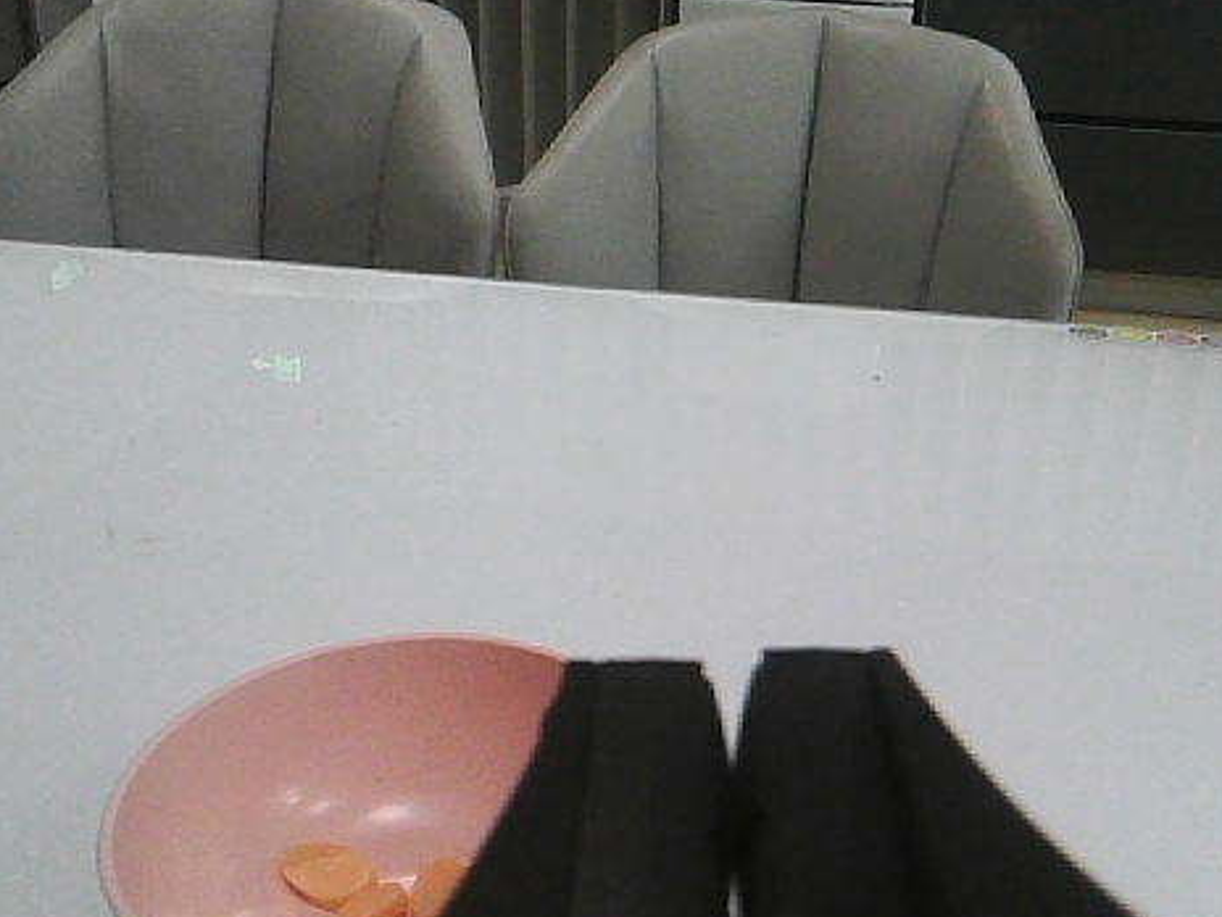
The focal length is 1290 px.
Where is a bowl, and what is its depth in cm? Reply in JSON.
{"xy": [383, 747], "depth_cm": 37.7}
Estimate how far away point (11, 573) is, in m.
0.517
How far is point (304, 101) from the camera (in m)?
1.187
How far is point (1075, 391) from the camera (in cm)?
75.2
